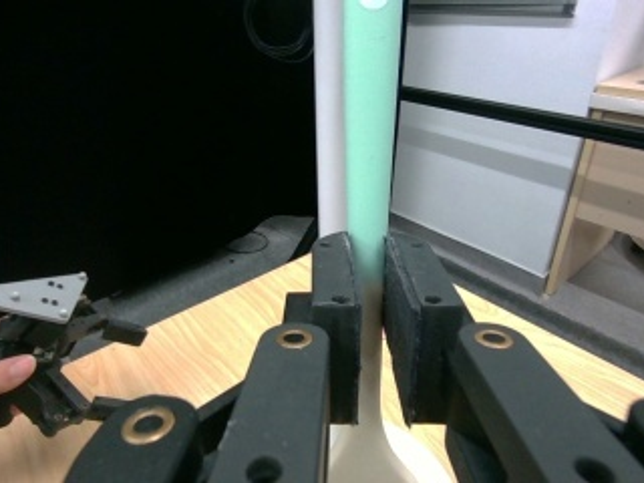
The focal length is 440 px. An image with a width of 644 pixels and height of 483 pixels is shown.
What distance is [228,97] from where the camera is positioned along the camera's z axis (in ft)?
5.158

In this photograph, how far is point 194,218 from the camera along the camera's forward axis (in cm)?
166.8

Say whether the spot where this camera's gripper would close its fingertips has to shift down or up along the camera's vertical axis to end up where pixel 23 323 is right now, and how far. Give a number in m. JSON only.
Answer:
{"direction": "down", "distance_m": 0.058}

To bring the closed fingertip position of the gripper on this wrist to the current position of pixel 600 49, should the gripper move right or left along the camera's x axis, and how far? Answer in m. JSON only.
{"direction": "right", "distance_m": 0.742}

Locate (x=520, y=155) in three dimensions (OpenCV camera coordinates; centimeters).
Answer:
(65.6, -28.3, 143.1)

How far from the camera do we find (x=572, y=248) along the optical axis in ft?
4.910

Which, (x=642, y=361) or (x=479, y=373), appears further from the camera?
(x=642, y=361)

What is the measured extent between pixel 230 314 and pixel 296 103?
4.415 ft

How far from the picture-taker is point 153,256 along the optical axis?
161.6cm

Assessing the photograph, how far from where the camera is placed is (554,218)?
142.0 centimetres

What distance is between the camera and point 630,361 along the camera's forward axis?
1.246m

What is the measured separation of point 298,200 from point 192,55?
78.1cm

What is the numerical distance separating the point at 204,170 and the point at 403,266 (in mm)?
1617

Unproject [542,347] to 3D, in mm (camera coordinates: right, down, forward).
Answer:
(273, 131, 534)

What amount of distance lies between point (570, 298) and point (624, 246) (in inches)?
20.26

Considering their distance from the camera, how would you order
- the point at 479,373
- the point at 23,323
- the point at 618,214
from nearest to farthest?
1. the point at 479,373
2. the point at 23,323
3. the point at 618,214

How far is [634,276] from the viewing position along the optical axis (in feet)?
5.243

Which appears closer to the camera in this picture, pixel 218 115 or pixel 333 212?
pixel 333 212

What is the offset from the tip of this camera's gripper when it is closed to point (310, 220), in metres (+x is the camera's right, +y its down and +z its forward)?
(-0.061, -0.105, 1.935)

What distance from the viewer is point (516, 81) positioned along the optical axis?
1.366 metres

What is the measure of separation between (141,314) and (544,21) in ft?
5.119

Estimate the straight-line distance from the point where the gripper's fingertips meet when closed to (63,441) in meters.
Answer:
0.476

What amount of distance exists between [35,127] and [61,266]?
0.443 m

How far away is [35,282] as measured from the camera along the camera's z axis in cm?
35.2

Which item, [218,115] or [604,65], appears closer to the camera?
[604,65]

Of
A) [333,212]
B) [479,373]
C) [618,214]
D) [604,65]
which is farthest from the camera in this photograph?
[618,214]

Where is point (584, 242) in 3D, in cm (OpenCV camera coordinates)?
(95.8, 0.4, 157.0)
